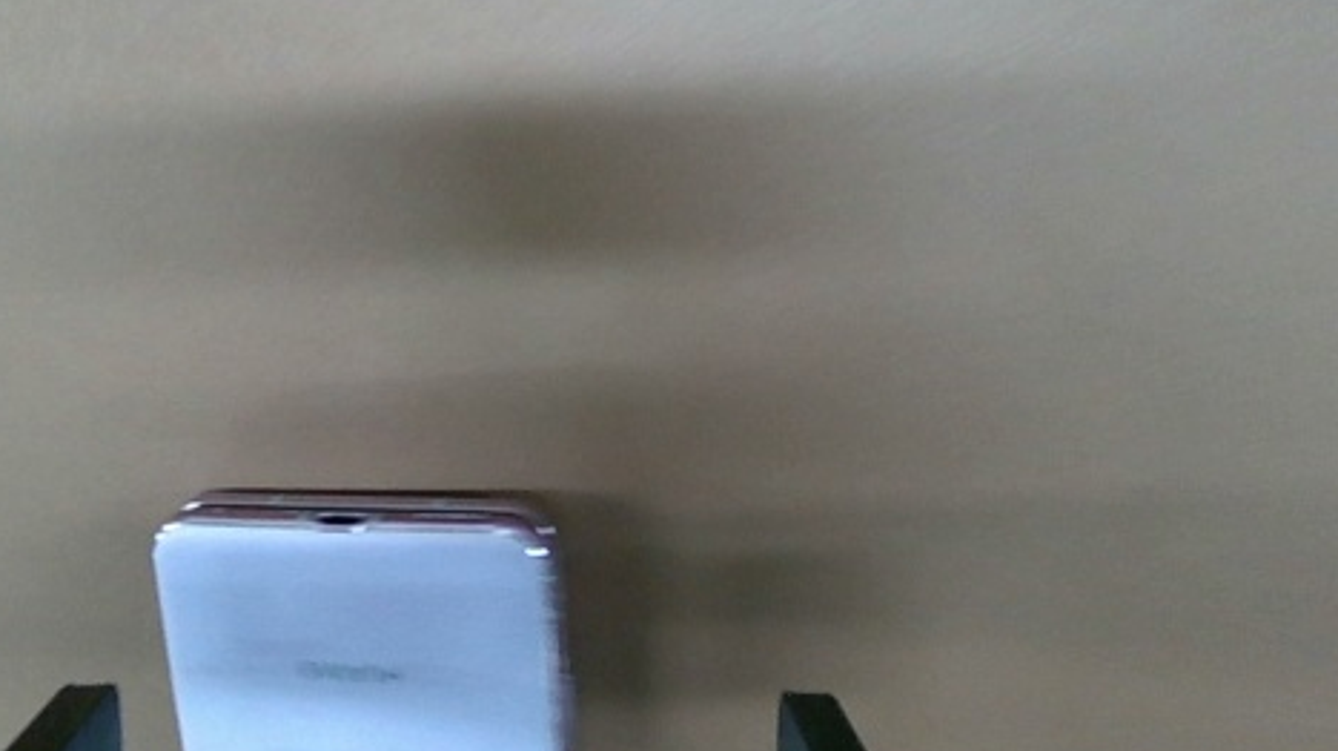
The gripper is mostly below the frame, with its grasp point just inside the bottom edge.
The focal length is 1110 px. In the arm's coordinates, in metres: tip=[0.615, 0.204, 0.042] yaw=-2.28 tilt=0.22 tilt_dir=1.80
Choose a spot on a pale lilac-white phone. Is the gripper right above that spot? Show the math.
Pale lilac-white phone: pixel (371, 677)
Where the gripper would land: (484, 610)
Offset right in the image ≈ -0.022 m
Offset up in the image ≈ -0.015 m
Image right, in the arm's axes = (cos(yaw), sin(yaw)) = (cos(-2.28), sin(-2.28)) = (-0.651, -0.759)
Image up, in the arm's axes = (-sin(yaw), cos(yaw)) = (0.759, -0.651)
Move = offset right * image right + offset up * image up = -0.022 * (-0.651, -0.759) + (-0.015) * (0.759, -0.651) = (0.003, 0.026) m
Target = tip + move = (0.615, 0.204) + (0.003, 0.026) = (0.618, 0.230) m
Length of the move = sqrt(0.003^2 + 0.026^2) = 0.026 m
Lined up (within 0.02 m)? 0.026 >= 0.02, so no
